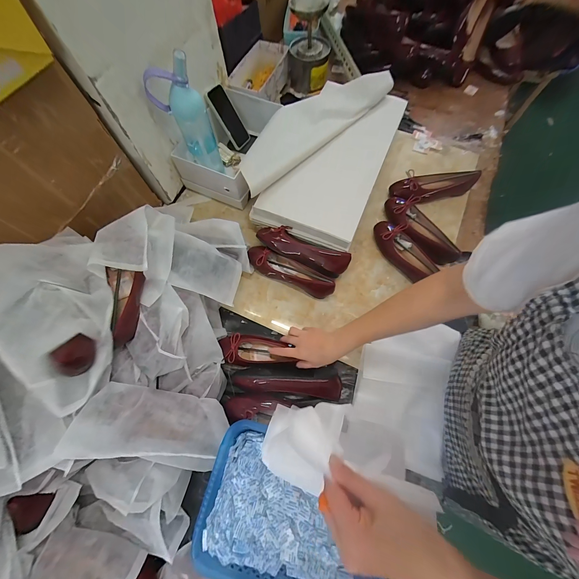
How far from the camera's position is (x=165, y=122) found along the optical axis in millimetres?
605

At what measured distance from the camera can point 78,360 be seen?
369 mm

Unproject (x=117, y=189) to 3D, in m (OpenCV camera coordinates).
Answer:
(-0.409, -0.238, 0.598)

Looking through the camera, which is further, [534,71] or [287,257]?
[534,71]

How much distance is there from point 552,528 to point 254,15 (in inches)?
47.74

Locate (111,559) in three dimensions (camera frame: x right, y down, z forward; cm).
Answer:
(-30.1, 45.9, 42.6)

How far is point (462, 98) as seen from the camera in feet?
3.003

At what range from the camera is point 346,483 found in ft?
0.855

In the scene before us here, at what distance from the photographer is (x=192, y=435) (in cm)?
47.6

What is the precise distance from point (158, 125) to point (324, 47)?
617 mm

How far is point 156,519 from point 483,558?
0.702 metres

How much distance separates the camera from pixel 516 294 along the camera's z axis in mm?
277

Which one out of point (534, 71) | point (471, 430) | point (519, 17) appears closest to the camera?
point (471, 430)

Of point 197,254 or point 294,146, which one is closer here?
point 197,254

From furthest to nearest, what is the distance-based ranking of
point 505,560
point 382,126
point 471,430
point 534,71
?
point 534,71
point 382,126
point 505,560
point 471,430

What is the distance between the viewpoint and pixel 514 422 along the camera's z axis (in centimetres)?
25.9

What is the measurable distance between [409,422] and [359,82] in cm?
89.7

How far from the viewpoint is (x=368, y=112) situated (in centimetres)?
72.3

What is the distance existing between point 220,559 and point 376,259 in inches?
27.66

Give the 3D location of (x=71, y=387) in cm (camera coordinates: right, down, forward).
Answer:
(-33.2, 15.0, 38.3)

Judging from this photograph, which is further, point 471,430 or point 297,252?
point 297,252

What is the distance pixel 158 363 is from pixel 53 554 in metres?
0.312

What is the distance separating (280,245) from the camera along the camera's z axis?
64.2 centimetres
